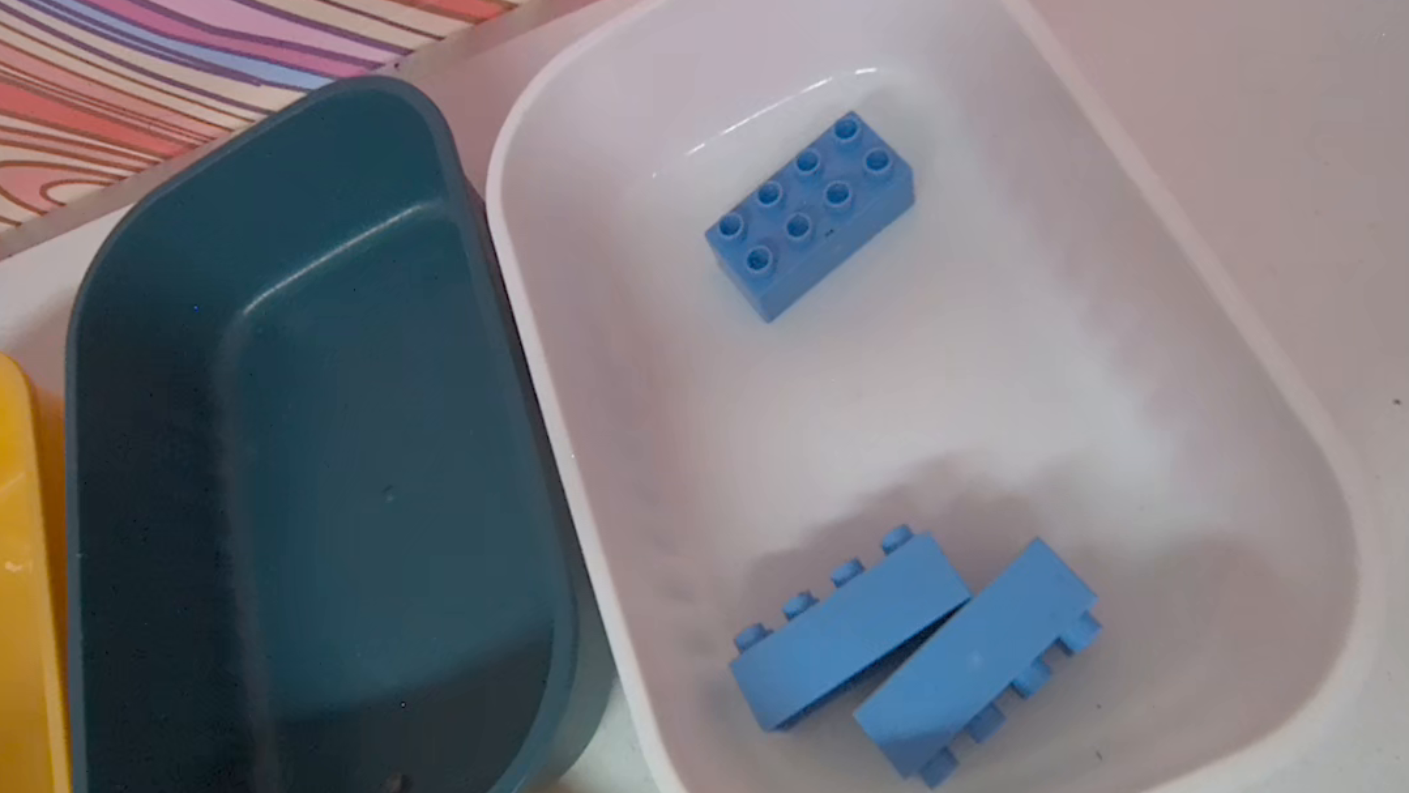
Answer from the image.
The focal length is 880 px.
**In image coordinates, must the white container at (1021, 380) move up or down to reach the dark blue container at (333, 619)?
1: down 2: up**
1: down

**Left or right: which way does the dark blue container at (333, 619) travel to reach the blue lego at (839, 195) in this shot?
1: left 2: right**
2: right

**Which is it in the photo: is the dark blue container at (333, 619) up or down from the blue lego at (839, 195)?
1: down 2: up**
1: down

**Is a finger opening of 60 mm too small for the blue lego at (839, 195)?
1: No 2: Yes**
1: No

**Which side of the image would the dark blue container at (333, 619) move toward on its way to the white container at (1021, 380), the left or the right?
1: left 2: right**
2: right

